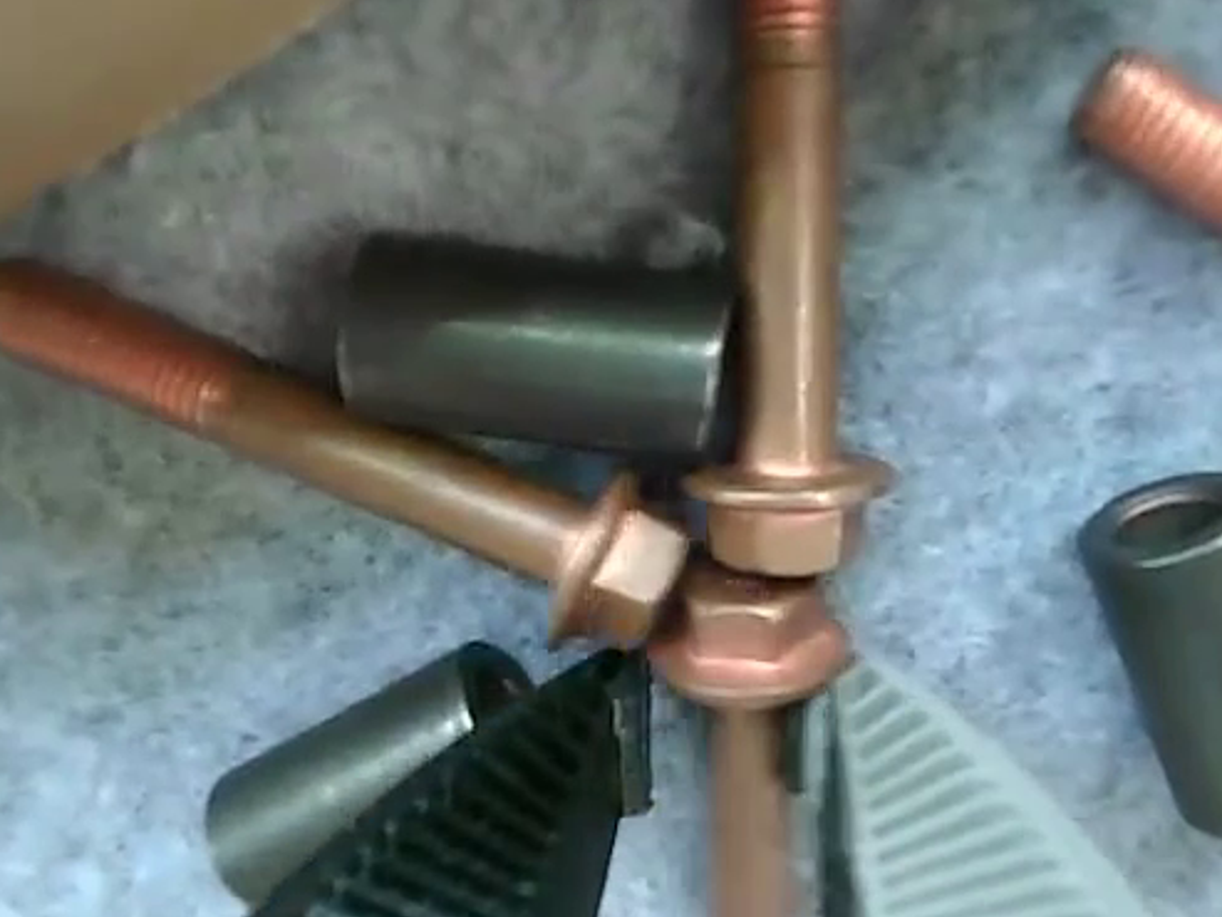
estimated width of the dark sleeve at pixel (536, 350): 1.6 cm
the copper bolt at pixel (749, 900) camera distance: 11.6 cm
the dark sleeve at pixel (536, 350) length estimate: 3.2 cm
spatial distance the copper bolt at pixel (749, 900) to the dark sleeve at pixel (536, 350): 6.2 cm
